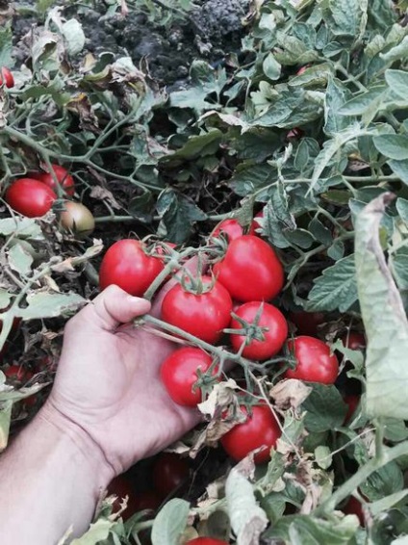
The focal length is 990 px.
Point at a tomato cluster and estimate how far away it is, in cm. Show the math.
Location: (222, 323)
Endpoints: (166, 244), (280, 432)
Span in the image = √((280 − 166)² + (432 − 244)²) = 220 px
True span ≈ 14.0 cm
Distance from the camera = focal length × true span / span in the image = 990 × 14.0 / 220 = 63.0 cm
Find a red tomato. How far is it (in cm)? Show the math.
Location: (250, 270)
Endpoints: (227, 249), (277, 294)
Span in the image = √((277 − 227)² + (294 − 249)²) = 67 px
True span ≈ 4.3 cm
Distance from the camera = focal length × true span / span in the image = 990 × 4.3 / 67 = 63.5 cm
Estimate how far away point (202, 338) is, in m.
0.629
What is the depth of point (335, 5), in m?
0.662
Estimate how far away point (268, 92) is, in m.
0.721
